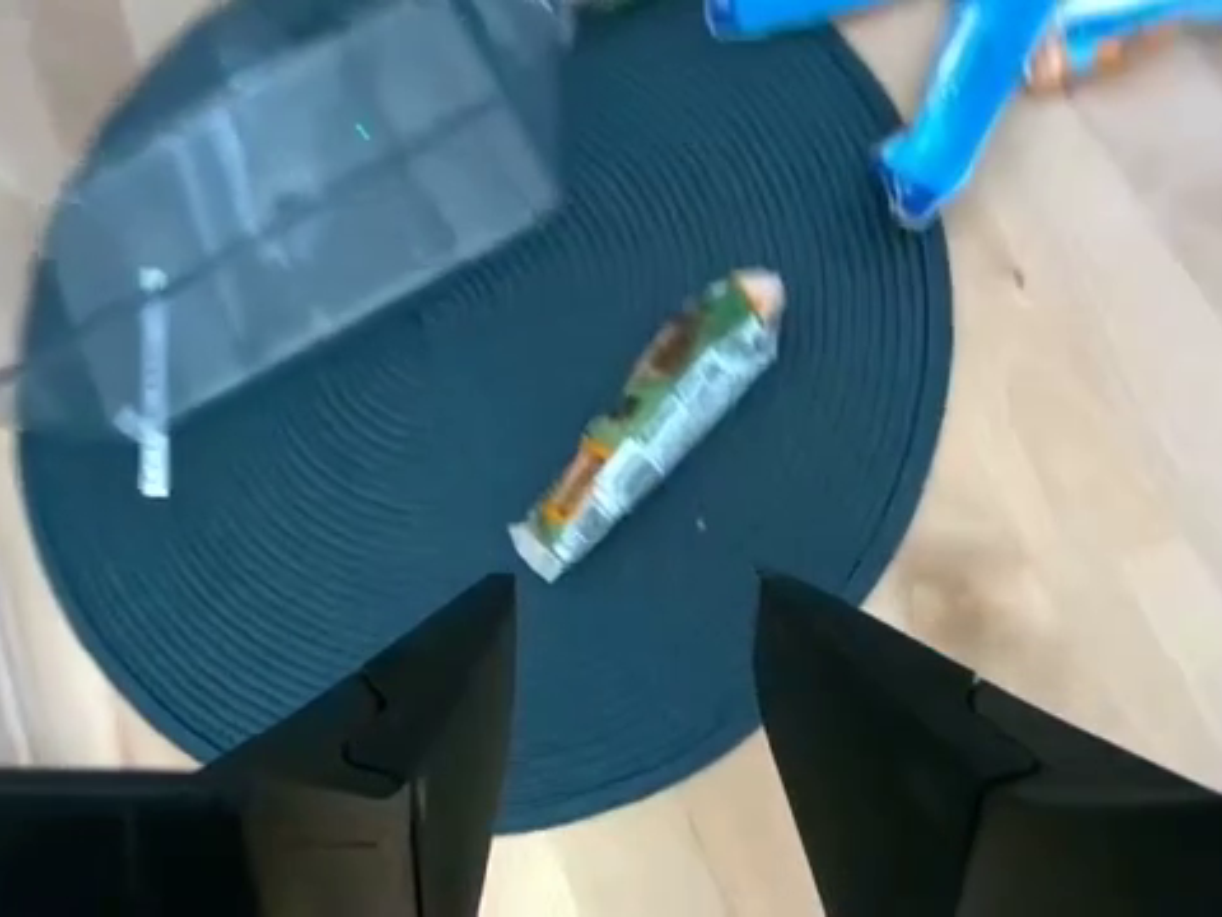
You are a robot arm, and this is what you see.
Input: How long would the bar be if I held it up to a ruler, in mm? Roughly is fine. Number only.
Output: 130
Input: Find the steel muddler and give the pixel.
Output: Not in this picture.
